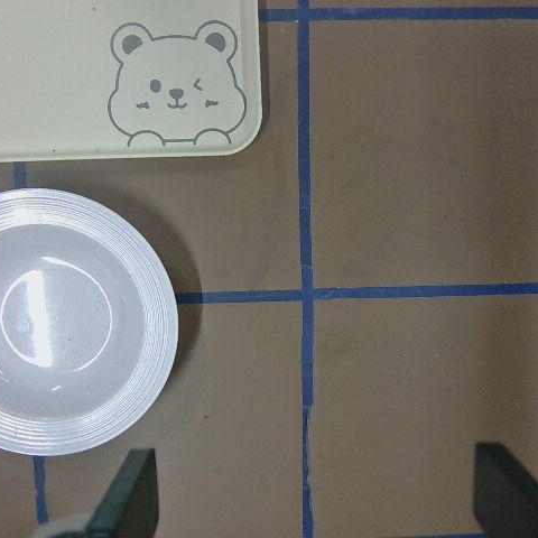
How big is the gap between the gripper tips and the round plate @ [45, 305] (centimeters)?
35.7 cm.
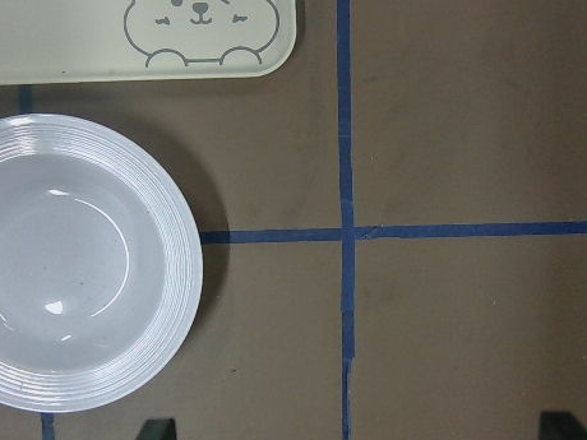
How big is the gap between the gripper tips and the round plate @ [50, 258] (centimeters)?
36.7 cm.
